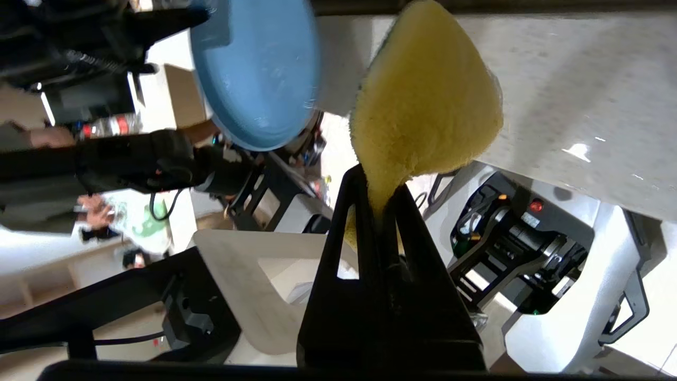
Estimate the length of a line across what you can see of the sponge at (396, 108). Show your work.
Actual size ≈ 5.1 cm
Edges: (350, 137), (481, 57)
Apparent size = sqrt((481 - 350)^2 + (137 - 57)^2) = 153 px
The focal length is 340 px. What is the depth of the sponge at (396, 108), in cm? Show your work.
Depth = focal length * actual size / apparent size = 340 * 5.1 / 153 = 11.3 cm
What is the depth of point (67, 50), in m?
0.312
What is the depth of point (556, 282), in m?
0.903
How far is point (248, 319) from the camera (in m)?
0.245
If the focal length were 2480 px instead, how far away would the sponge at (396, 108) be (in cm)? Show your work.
Depth = focal length * actual size / apparent size = 2480 * 5.1 / 153 = 82.7 cm
